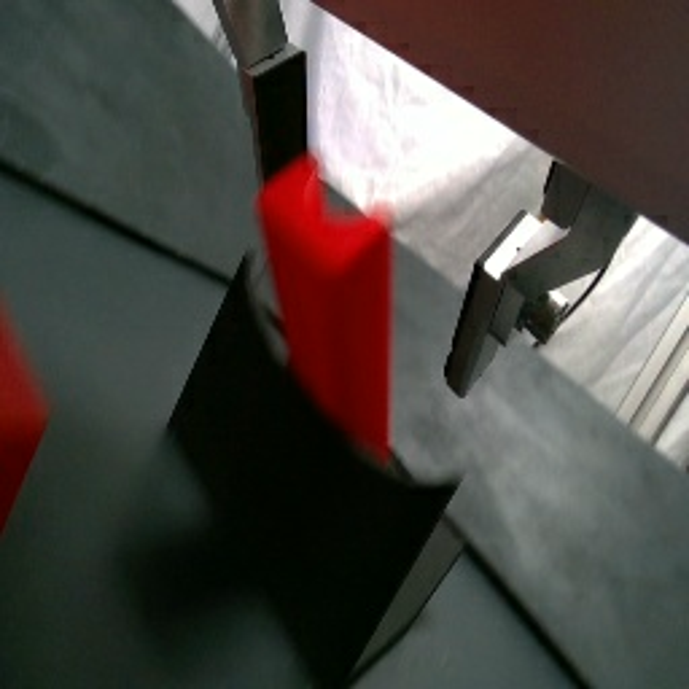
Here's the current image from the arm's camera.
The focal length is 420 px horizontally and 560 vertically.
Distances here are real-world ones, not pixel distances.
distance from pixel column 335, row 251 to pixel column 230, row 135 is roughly 422 mm
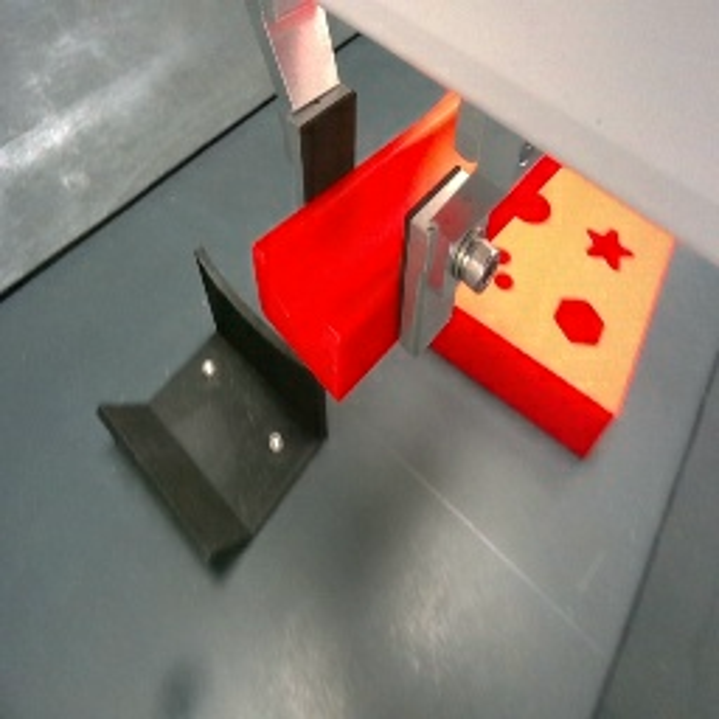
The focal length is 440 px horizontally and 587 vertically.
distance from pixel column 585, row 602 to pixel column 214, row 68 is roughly 518 mm
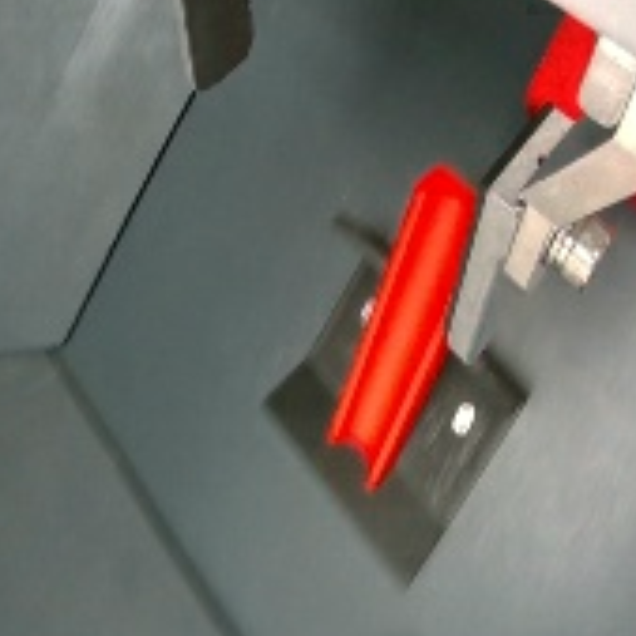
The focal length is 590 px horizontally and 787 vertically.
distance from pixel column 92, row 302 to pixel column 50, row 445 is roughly 90 mm
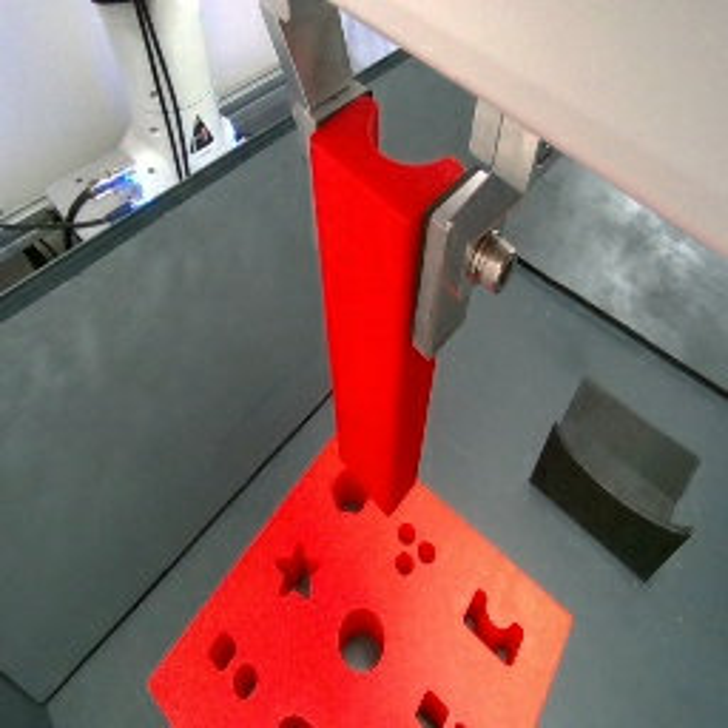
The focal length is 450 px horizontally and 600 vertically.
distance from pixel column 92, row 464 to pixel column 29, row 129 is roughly 553 mm
